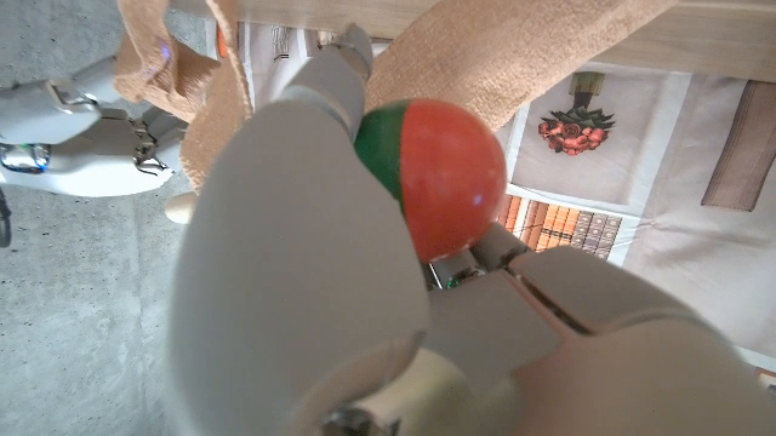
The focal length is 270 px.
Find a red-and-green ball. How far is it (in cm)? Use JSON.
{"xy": [427, 145], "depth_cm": 8.9}
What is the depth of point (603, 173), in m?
0.418
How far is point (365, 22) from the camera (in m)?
0.477
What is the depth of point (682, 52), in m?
0.320
